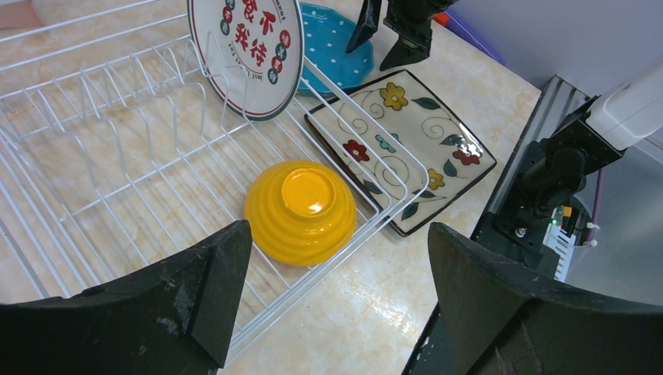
Determine the axial distance between the fingertips and the plate seen at (x=254, y=26). A rough figure will do. Don't use digits.
Answer: Thirty centimetres
How much further along its pointing direction must the tool tip go to reach the level of the yellow bowl seen at (x=300, y=210)? A rough figure will do. Don't use digits.
Answer: Twelve centimetres
Does the extended centerline of the gripper come within 5 centimetres of the plate seen at (x=254, y=26)?
Answer: No
gripper to the yellow bowl seen at (x=300, y=210): go left or go right?
Answer: Left
